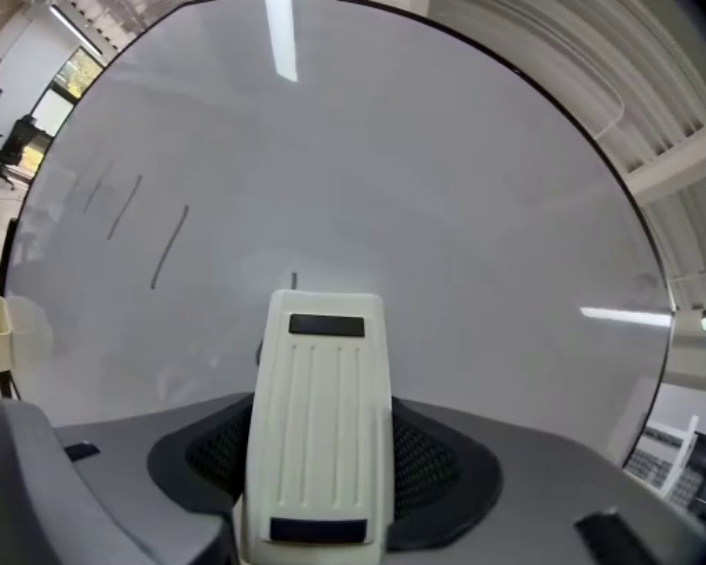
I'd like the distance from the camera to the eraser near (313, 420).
6.9 cm.
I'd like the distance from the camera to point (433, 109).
13.7 cm.
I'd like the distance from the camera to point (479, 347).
12.5 cm.
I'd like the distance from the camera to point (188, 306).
11.1 cm.
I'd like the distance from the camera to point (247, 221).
11.8 cm.
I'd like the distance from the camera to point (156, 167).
11.4 cm.
